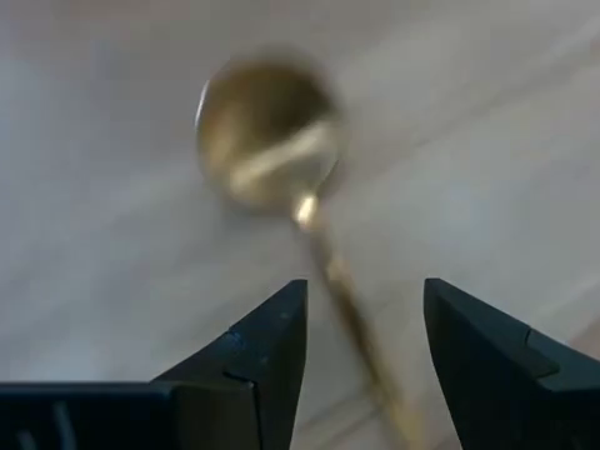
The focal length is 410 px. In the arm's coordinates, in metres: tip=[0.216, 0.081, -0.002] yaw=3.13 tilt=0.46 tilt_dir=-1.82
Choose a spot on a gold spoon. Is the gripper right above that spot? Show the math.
Gold spoon: pixel (270, 141)
Where the gripper would land: (360, 295)
Gap right in the picture ≈ -0.028 m
Gap up in the picture ≈ 0.044 m
Picture right, in the arm's axes = (cos(yaw), sin(yaw)) = (cos(3.13), sin(3.13)) = (-1.000, 0.012)
Picture up, in the arm's axes = (-sin(yaw), cos(yaw)) = (-0.012, -1.000)
Move = gap right × picture right + gap up × picture up = -0.028 × (-1.000, 0.012) + 0.044 × (-0.012, -1.000) = (0.027, -0.044) m
Goal = tip + move = (0.216, 0.081) + (0.027, -0.044) = (0.243, 0.037) m
Length of the move = √(0.027² + (-0.044)²) = 0.052 m
Lined up (within 0.02 m)? 0.052 ≥ 0.02, so no
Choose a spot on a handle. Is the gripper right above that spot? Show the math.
Handle: pixel (336, 279)
Where the gripper would land: (360, 295)
Gap right in the picture ≈ -0.008 m
Gap up in the picture ≈ 0.005 m
Picture right, in the arm's axes = (cos(yaw), sin(yaw)) = (cos(3.13), sin(3.13)) = (-1.000, 0.012)
Picture up, in the arm's axes = (-sin(yaw), cos(yaw)) = (-0.012, -1.000)
Move = gap right × picture right + gap up × picture up = -0.008 × (-1.000, 0.012) + 0.005 × (-0.012, -1.000) = (0.008, -0.005) m
Goal = tip + move = (0.216, 0.081) + (0.008, -0.005) = (0.224, 0.076) m
Length of the move = √(0.008² + (-0.005)²) = 0.009 m
Lined up (within 0.02 m)? 0.009 < 0.02, so yes
